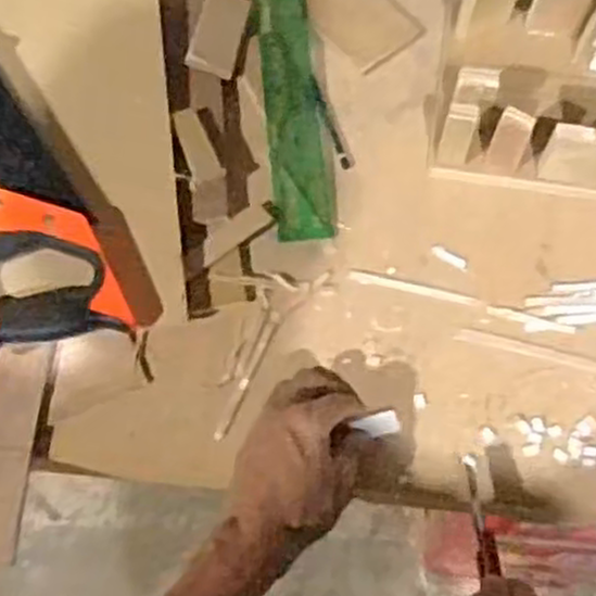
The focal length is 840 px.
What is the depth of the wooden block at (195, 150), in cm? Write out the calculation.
Edges: (184, 109), (210, 181)
Physical span across the view ≈ 6.4 cm
Apparent span = √((210 − 184)² + (181 − 109)²) = 77 px
Distance from the camera = focal length × physical span ÷ apparent span = 840 × 6.4 ÷ 77 = 69.8 cm
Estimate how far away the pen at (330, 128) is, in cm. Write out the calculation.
Edges: (313, 77), (348, 170)
Physical span across the view ≈ 8.6 cm
Apparent span = √((348 − 313)² + (170 − 77)²) = 99 px
Distance from the camera = focal length × physical span ÷ apparent span = 840 × 8.6 ÷ 99 = 73.0 cm
